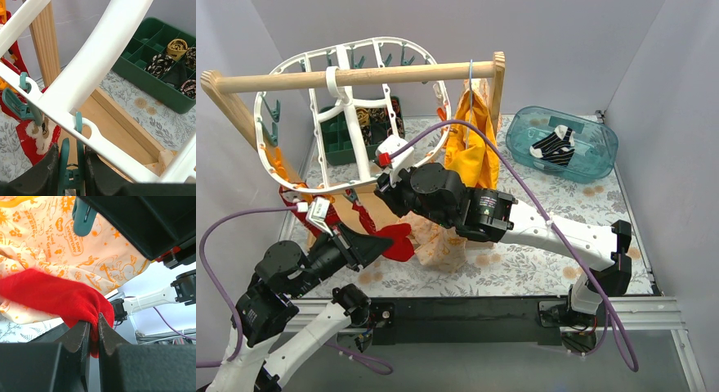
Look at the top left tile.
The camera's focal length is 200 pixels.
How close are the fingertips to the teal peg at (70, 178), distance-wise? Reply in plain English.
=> The Euclidean distance from the gripper fingertips to the teal peg at (70, 178) is 2.8 centimeters.
